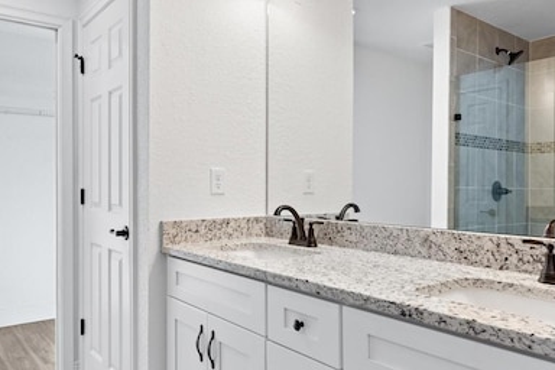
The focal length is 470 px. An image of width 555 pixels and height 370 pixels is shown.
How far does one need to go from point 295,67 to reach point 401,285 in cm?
137

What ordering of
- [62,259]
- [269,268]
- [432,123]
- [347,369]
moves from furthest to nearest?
[62,259], [432,123], [269,268], [347,369]

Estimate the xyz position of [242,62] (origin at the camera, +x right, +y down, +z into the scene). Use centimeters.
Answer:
(-17, -57, 221)

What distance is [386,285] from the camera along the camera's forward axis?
1.19 m

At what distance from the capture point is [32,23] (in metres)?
2.60

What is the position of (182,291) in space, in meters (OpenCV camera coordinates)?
(-0.38, 0.42, 1.84)

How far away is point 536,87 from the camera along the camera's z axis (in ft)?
4.42

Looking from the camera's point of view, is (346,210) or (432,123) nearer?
(432,123)

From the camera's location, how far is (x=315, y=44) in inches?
86.4

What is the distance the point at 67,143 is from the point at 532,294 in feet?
7.93

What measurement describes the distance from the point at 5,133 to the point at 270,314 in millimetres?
3278

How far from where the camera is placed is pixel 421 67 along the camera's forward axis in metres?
1.70

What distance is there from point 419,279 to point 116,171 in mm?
1532

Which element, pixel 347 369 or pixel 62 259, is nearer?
pixel 347 369

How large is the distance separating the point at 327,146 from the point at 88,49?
4.84ft

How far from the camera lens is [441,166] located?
64.6 inches

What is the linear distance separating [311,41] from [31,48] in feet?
8.79

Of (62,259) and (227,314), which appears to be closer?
(227,314)

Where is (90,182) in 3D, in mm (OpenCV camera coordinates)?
(-1028, -11, 2544)

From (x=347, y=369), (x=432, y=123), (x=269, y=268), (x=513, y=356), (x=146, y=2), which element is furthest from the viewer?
(x=146, y=2)

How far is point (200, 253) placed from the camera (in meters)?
1.72

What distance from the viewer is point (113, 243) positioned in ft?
7.44

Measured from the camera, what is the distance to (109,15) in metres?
2.33
